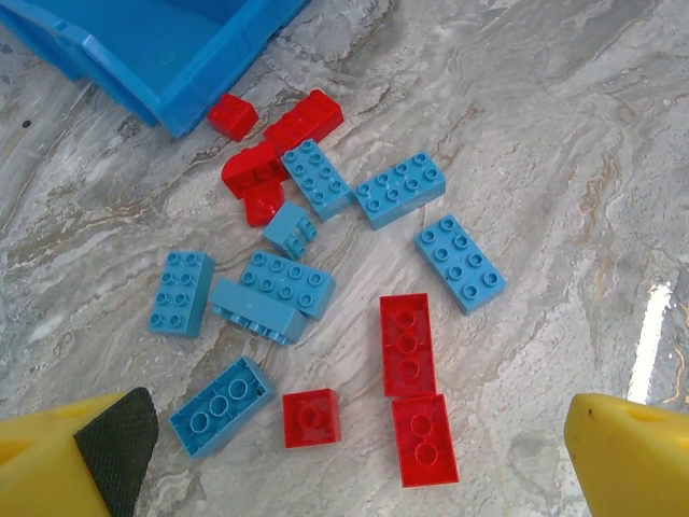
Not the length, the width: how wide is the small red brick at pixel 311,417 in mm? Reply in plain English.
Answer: Probably around 34 mm.
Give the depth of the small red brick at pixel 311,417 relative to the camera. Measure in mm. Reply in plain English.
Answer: About 263 mm from the camera.
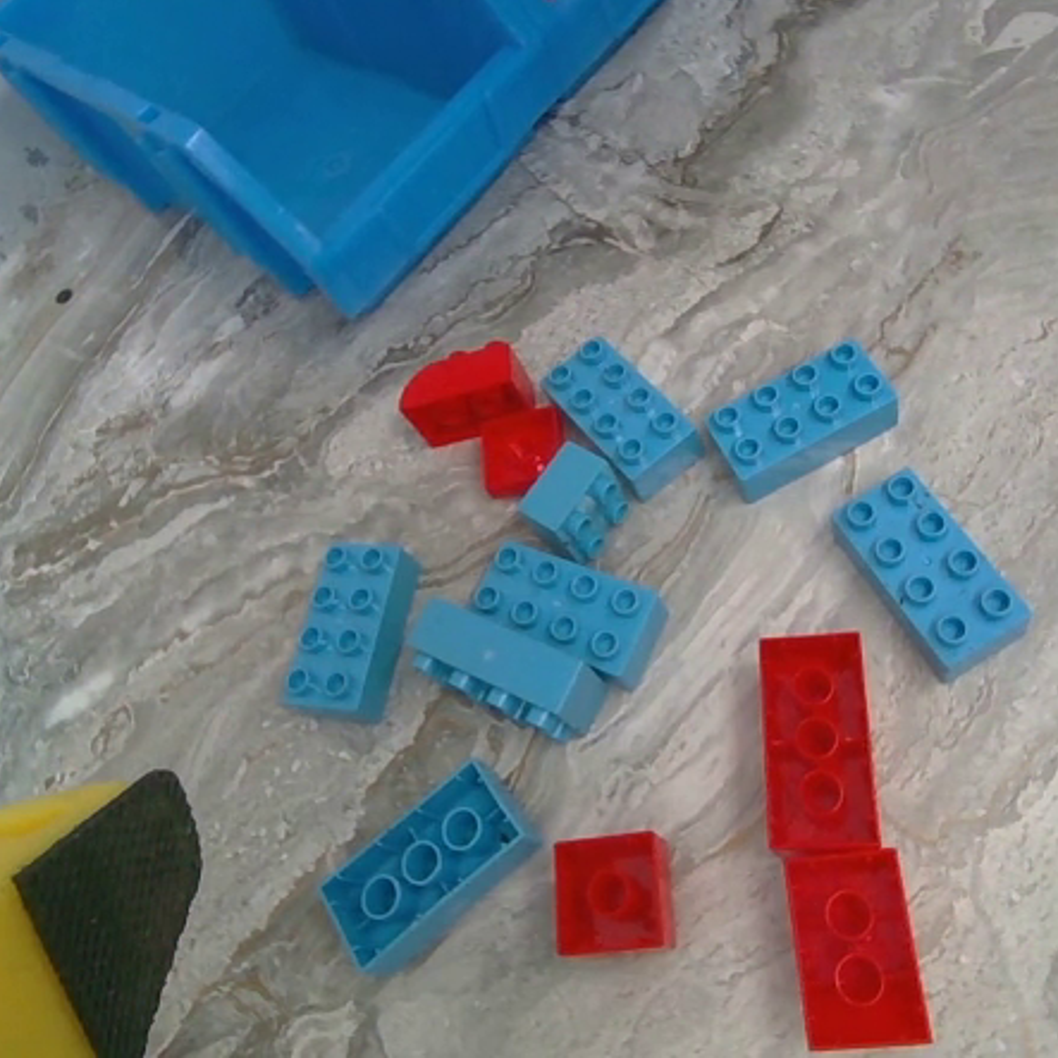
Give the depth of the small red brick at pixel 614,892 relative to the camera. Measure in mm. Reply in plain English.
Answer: About 275 mm from the camera.
